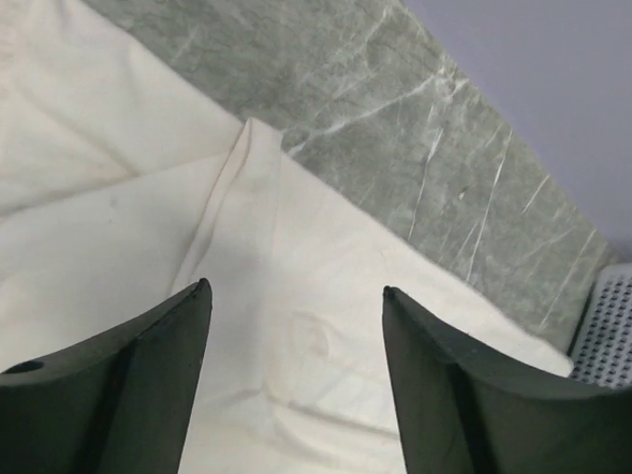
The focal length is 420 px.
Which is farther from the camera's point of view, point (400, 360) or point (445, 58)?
point (445, 58)

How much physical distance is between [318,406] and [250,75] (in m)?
0.256

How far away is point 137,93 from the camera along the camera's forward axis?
23.6 cm

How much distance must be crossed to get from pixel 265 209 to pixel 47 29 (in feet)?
0.507

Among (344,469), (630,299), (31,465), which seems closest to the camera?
(31,465)

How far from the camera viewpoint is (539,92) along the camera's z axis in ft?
1.201

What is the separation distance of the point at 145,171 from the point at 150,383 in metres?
0.176

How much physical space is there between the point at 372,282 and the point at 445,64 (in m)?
0.200

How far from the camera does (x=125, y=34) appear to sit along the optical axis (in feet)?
0.750

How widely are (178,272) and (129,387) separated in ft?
0.608

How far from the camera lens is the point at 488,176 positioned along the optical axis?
421mm

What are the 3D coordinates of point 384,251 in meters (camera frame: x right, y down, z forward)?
(0.058, 0.012, 0.357)

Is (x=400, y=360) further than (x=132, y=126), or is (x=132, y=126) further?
(x=132, y=126)

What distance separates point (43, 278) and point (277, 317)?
0.494 ft

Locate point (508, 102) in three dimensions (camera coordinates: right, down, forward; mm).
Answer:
(181, -127, 396)

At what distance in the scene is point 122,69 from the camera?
230 millimetres

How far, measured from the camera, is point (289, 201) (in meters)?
0.300

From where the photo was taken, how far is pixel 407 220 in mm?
367

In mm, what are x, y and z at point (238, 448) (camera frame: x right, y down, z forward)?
(-57, 156, 304)

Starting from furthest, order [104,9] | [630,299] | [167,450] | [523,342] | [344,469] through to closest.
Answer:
[630,299] > [523,342] > [344,469] > [104,9] > [167,450]

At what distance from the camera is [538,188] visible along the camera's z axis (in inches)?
18.68

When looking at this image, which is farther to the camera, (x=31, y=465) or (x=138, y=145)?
(x=138, y=145)

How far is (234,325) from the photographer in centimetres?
28.9
